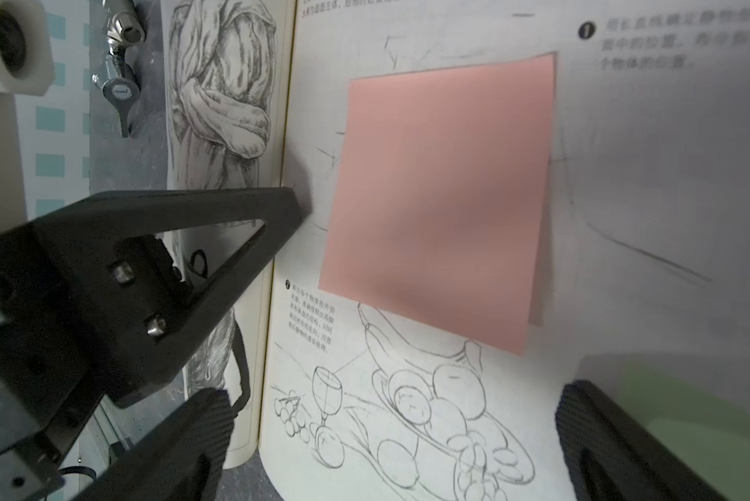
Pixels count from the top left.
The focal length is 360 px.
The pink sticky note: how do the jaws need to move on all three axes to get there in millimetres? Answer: Getting the fingertips onto the pink sticky note requires moving 16 mm right, 36 mm up and 46 mm forward.
